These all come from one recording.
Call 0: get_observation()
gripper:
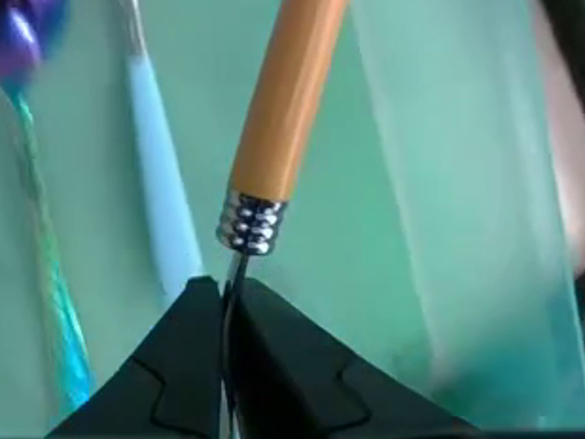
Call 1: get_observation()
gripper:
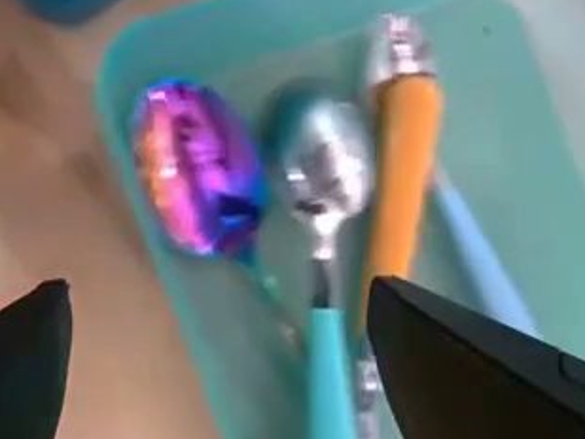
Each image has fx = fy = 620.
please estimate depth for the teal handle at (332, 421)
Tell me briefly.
Depth: 8.0 in.

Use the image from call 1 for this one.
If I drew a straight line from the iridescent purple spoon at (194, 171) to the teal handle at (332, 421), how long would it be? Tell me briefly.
I'd say 3.6 in.

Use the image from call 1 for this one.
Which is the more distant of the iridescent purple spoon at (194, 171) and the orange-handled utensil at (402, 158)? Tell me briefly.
That would be the orange-handled utensil.

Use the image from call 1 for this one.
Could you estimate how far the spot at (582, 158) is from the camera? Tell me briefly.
About 10.5 in from the camera.

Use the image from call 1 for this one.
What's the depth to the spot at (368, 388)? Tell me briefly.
Estimated at 8.9 in.

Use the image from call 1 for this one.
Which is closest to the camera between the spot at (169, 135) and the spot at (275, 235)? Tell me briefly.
The spot at (169, 135) is closer to the camera.

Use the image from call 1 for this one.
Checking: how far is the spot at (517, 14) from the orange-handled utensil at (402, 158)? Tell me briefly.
Around 3.3 in.

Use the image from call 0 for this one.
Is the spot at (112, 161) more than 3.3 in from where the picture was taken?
Yes

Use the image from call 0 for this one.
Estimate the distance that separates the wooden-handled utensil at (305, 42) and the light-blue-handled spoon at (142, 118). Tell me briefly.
~4.6 in

